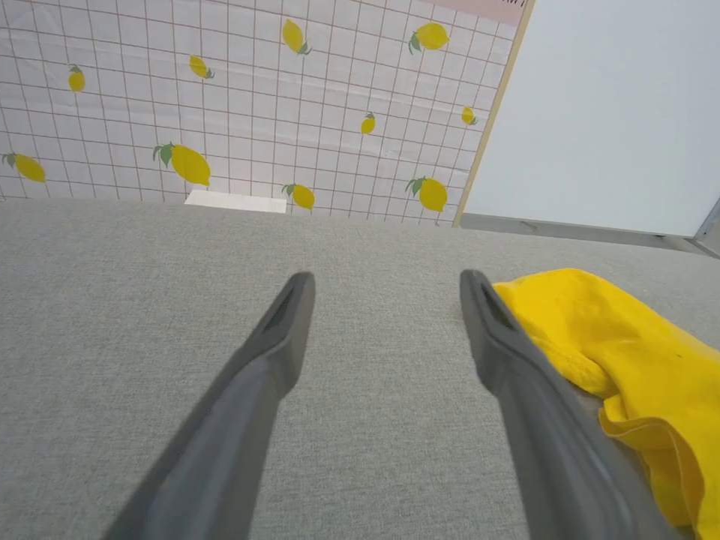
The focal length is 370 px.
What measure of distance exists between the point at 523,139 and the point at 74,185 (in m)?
1.211

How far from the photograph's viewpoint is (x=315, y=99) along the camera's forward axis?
797 millimetres

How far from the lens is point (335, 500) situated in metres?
0.175

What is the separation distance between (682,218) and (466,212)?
94.0cm

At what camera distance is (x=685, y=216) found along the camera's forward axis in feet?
4.555

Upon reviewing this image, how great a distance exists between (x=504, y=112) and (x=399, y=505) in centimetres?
112.2

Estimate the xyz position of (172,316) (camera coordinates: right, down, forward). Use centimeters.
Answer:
(-12.7, 3.1, 25.1)

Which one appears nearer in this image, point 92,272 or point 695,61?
point 92,272

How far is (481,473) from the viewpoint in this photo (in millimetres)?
196

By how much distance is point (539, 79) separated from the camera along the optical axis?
101.0 cm

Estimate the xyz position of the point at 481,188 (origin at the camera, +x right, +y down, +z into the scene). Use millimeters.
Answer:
(397, -269, 1188)

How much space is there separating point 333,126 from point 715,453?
82.0 cm

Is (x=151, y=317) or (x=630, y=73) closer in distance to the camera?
(x=151, y=317)

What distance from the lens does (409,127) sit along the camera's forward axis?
859 millimetres

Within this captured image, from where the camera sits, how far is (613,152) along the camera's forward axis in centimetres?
118.0

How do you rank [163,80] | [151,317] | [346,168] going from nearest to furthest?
[151,317] → [163,80] → [346,168]

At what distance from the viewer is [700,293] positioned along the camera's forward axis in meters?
0.425

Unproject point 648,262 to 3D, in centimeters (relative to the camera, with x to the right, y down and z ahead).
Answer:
(39.0, -0.9, 47.7)

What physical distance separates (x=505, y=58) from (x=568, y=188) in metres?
0.624

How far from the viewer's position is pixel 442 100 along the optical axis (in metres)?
0.831

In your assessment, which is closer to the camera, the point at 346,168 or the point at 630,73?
the point at 346,168

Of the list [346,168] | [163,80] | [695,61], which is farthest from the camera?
[695,61]

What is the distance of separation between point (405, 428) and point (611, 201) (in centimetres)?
145.1
